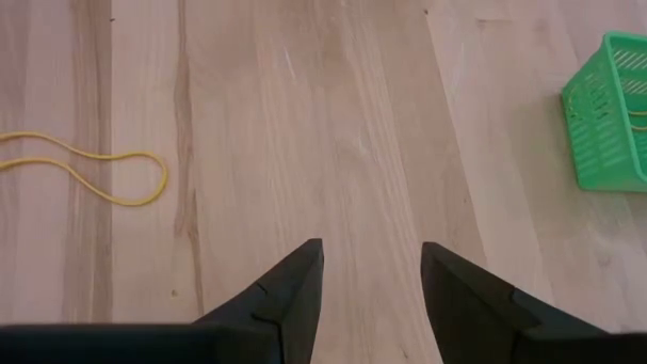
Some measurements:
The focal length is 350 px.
Prompt: Along the approach direction, how far must the gripper still advance to reach the green basket at [626, 159], in inches? Just the number.
Response: 4.9

Prompt: Determine the left-right offset of the green basket at [626, 159] from the fingertips. Measure in inches.
Response: right: 6.9

